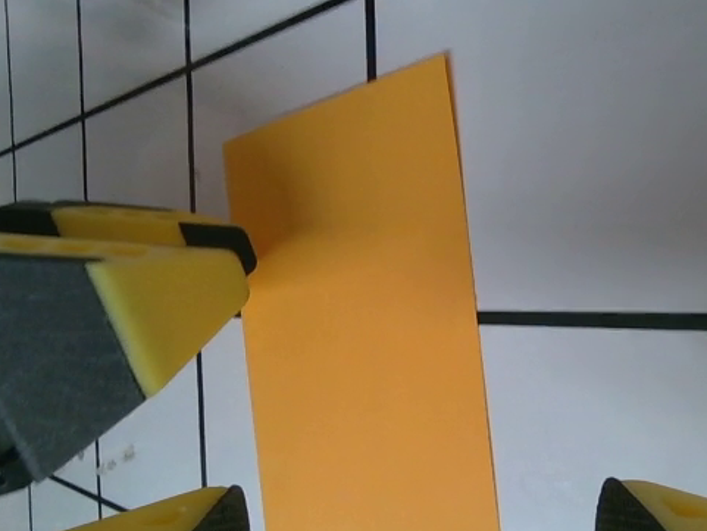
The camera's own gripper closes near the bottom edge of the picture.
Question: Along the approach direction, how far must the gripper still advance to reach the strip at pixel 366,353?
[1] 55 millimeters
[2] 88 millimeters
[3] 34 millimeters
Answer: 2

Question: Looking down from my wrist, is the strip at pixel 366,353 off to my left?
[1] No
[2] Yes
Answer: 2

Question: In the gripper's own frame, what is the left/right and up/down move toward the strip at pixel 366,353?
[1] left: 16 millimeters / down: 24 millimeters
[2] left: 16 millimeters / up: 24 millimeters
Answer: 1

